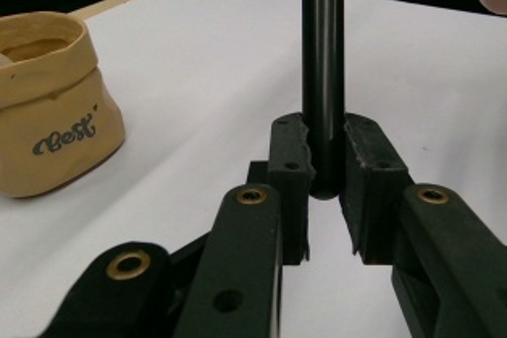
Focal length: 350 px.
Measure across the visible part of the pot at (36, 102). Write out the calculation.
Real size: about 10.8 cm
Edges: (41, 12), (41, 194)
Size in the image = 194 - 12 = 182 px
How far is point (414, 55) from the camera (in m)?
0.345
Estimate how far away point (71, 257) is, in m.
0.173
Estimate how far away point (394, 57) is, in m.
0.342
